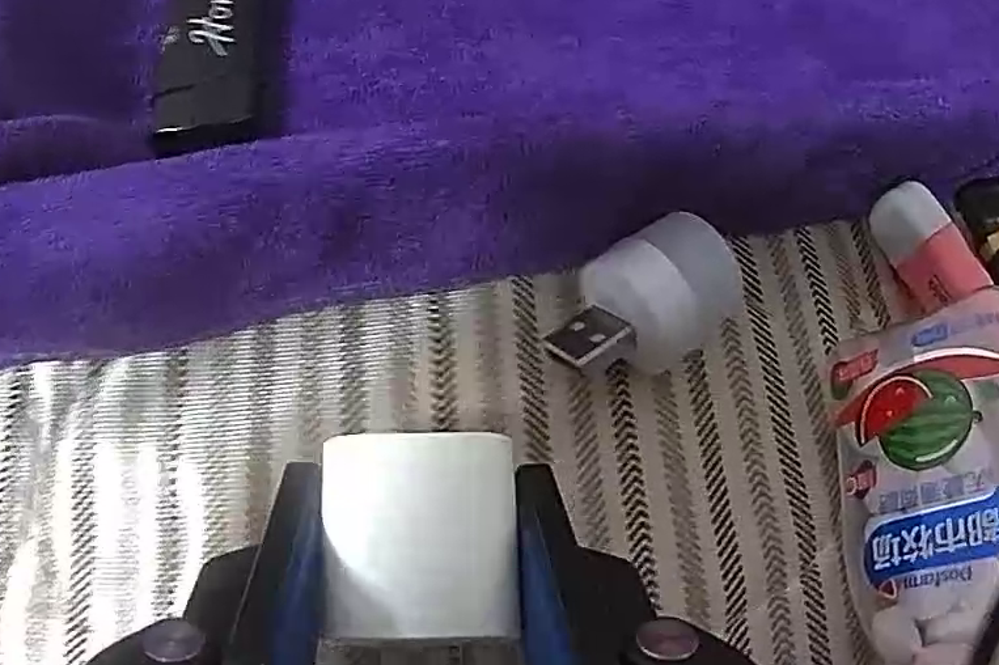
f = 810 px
Project the centers of the candy pouch and the white USB lamp onto the image's horizontal axis. Which end of the resulting interval, right or left, comes from the white USB lamp? Left.
Which vertical edge of the frame is not the closest one to the candy pouch, right or left? Left.
After rotating this photo by 360 degrees, is the white cylinder at (x=417, y=534) to the right or left of the white USB lamp? Left.
Should a rope on the black case at (x=227, y=37) be pulled rightwards to centre it in the frame? Yes.
